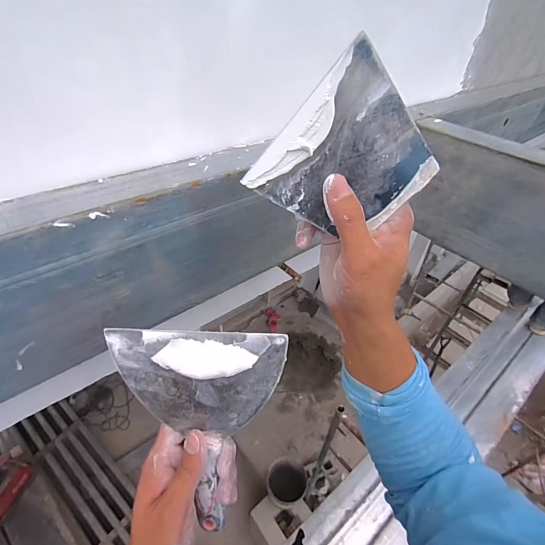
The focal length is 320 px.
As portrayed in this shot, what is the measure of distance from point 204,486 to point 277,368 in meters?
0.134

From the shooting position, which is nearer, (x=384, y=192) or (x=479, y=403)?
(x=384, y=192)

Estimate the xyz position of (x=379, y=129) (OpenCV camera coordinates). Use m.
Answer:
(0.069, -0.092, 0.204)

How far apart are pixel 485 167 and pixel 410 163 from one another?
248 mm

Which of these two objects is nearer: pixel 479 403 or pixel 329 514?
pixel 329 514

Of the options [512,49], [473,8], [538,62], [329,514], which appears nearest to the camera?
[473,8]

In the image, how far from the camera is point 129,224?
0.834ft

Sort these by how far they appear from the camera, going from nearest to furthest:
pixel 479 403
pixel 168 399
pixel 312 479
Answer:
pixel 168 399, pixel 479 403, pixel 312 479

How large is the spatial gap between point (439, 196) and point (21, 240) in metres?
0.476

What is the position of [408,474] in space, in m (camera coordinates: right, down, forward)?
(0.138, 0.204, 0.319)

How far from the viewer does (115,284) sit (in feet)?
0.906

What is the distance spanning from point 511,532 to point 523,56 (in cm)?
91.1

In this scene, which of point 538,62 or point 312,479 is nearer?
point 538,62

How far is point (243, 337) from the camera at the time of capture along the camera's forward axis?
0.802ft

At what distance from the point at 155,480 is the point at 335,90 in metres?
0.315

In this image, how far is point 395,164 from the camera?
0.703 ft

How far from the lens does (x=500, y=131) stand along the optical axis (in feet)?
2.237

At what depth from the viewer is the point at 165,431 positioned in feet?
0.900

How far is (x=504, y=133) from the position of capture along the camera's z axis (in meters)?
0.693

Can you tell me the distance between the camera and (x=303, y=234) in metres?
0.252

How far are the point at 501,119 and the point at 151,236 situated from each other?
2.463ft

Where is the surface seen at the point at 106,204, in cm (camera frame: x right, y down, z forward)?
(-12.5, -5.1, 23.8)

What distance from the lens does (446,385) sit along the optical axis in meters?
1.766
